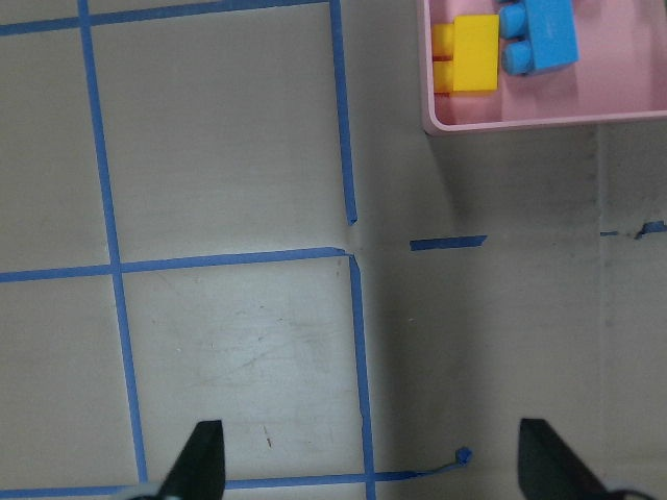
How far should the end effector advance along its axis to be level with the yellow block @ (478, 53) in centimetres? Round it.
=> 29cm
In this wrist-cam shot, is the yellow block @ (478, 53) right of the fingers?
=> Yep
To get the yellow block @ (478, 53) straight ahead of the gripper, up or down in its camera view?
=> Up
